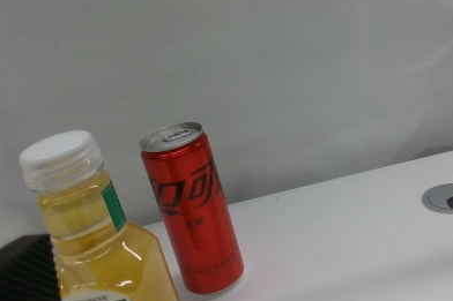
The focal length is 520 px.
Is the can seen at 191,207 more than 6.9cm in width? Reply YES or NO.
NO.
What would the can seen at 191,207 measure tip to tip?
15.0cm.
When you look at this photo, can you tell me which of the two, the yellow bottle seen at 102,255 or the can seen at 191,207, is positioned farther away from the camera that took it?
The can.
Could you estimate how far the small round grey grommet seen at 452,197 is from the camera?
53.0cm.
